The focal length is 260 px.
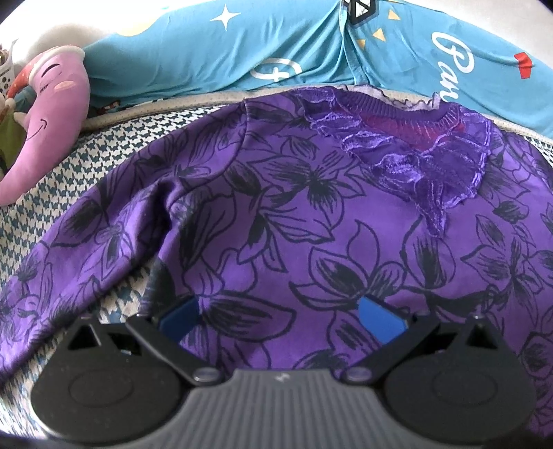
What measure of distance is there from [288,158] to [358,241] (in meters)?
0.103

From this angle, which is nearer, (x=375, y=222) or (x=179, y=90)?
(x=375, y=222)

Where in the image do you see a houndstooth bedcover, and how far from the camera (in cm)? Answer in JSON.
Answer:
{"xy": [103, 155], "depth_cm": 29.6}

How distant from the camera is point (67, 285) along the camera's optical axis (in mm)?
173

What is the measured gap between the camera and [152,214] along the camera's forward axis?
0.595ft

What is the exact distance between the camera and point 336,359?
0.138 m

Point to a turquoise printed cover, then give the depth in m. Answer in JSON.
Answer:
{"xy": [242, 45], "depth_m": 0.309}

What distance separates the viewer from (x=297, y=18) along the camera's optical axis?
0.276 meters

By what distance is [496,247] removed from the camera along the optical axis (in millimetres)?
171

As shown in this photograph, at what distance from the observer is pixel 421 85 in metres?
0.307

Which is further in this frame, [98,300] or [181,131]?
[181,131]

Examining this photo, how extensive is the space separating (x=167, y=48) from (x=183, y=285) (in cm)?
39.9

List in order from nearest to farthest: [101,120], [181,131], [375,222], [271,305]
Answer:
[271,305] < [375,222] < [181,131] < [101,120]

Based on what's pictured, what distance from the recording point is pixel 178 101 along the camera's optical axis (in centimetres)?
34.8

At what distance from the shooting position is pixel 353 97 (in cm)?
27.7

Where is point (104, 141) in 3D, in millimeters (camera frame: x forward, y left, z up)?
(307, 272, 148)

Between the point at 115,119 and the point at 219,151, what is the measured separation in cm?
26.6

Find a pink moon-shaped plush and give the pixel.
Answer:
(52,110)

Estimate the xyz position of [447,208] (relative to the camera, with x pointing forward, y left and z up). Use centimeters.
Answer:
(19.6, -14.8, 2.7)

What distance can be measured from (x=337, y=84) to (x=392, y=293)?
0.299 meters
